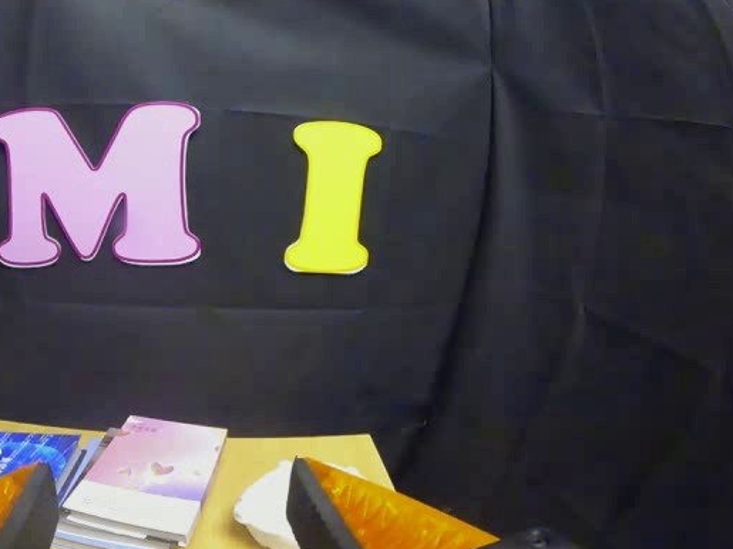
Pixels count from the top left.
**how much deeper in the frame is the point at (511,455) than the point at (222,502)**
51.5 centimeters

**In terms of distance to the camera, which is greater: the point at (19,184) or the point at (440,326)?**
The point at (440,326)

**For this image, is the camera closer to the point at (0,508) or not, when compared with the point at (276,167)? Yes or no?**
Yes

